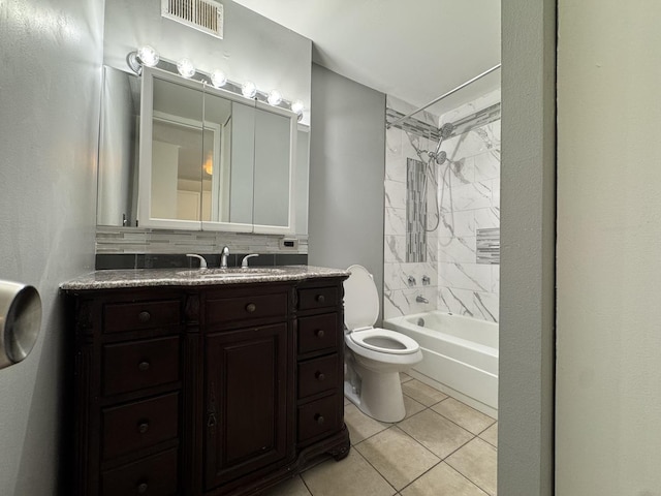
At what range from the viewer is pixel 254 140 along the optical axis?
5.47 ft

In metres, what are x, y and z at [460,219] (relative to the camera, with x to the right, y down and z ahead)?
(1.32, -0.29, 2.68)

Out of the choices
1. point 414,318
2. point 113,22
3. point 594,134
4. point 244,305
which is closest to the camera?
point 594,134

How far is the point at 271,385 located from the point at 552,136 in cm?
123

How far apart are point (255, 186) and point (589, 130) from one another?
153 centimetres

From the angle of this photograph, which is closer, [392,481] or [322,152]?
[392,481]

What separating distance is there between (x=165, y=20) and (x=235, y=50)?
37 cm

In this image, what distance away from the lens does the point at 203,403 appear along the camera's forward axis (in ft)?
3.23

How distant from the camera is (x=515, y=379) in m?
0.56

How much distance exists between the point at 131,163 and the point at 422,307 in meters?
2.62

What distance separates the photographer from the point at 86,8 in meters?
1.00

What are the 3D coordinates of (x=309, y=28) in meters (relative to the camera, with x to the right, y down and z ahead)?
(-0.14, -1.45, 1.74)

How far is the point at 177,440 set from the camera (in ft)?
3.14

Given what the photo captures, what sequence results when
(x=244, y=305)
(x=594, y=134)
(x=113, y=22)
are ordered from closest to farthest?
(x=594, y=134)
(x=244, y=305)
(x=113, y=22)

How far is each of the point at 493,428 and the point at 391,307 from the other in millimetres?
1086

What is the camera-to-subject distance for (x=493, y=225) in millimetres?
2408

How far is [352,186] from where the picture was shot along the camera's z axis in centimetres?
220

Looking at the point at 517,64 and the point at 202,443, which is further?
the point at 202,443

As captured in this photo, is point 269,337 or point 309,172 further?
point 309,172

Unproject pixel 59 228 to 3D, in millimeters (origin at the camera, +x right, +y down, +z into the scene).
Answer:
(-796, -56, 772)

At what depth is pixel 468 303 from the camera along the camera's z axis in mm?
2596

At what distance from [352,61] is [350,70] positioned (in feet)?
0.32

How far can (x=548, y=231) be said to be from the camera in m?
0.53
